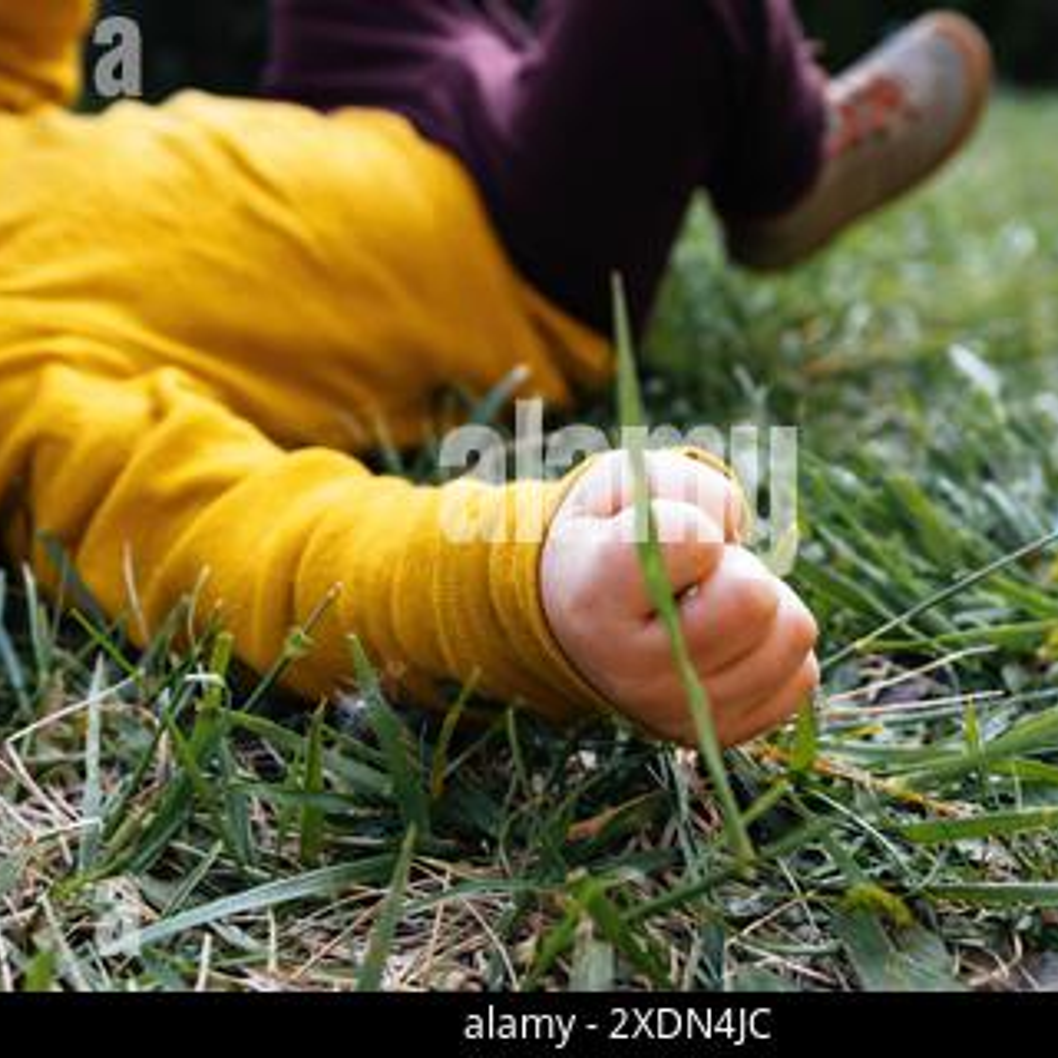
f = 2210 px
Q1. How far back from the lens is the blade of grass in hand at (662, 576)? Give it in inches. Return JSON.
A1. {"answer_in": 18.7}

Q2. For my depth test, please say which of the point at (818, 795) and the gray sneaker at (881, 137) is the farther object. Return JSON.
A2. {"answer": "gray sneaker at (881, 137)"}

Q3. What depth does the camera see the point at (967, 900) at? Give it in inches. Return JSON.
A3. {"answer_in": 20.5}

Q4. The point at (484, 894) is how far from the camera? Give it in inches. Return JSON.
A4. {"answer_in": 20.9}

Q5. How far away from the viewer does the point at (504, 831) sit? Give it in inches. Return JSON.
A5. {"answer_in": 21.5}

